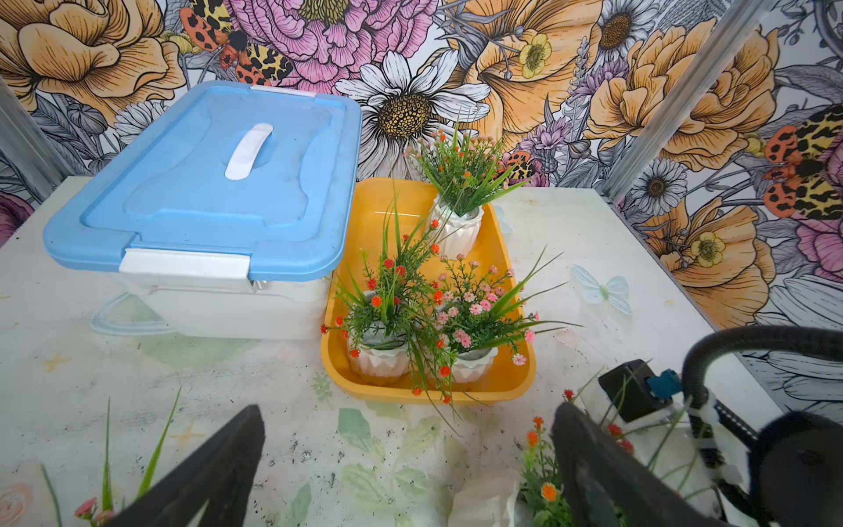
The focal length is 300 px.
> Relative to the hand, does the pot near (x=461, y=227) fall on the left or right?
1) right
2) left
1) right
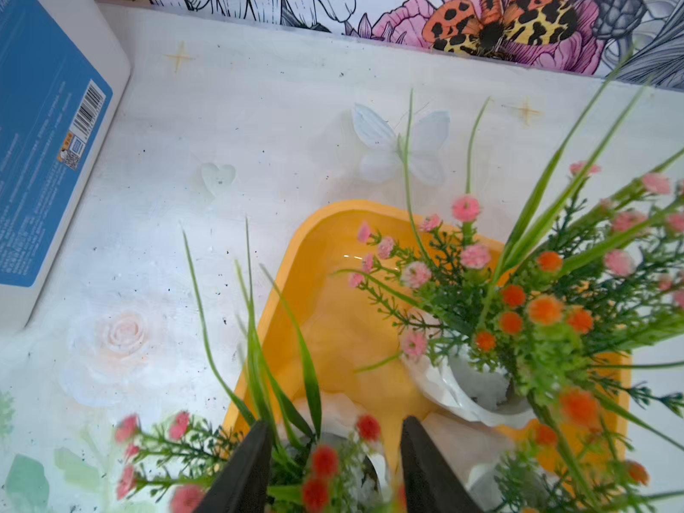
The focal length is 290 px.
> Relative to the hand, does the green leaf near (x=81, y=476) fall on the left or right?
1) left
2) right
1) left
